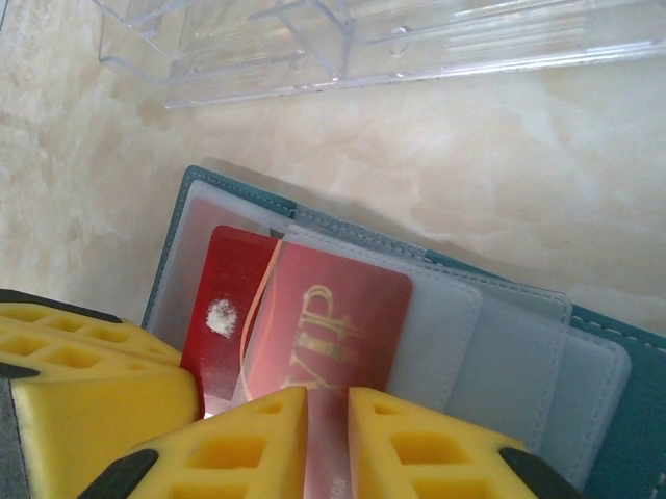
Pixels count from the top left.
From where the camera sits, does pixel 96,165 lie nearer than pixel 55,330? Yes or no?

No

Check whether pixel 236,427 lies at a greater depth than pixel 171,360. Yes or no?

No

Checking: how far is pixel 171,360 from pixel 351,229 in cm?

About 6.2 centimetres

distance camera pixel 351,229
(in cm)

About 11.4 centimetres

